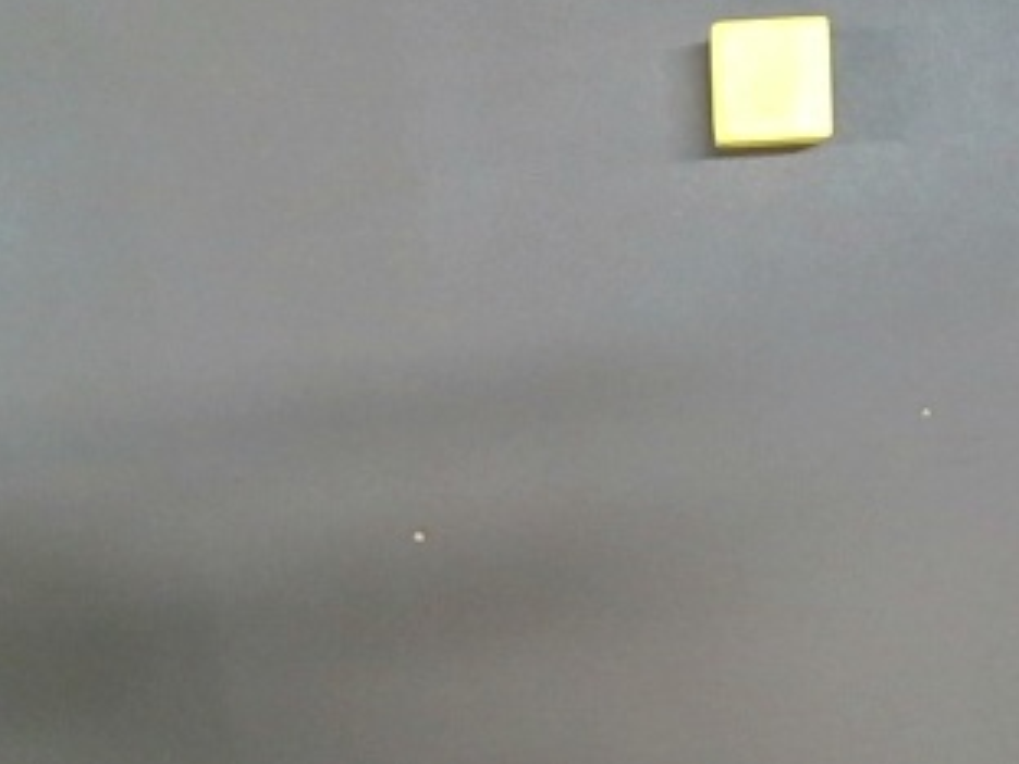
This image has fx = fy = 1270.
Q1. gripper aperture needed for the yellow block near column 772, row 76? Answer in a sentence.
A1. A grasp on the yellow block near column 772, row 76 requires a jaw opening of about 48 millimeters.

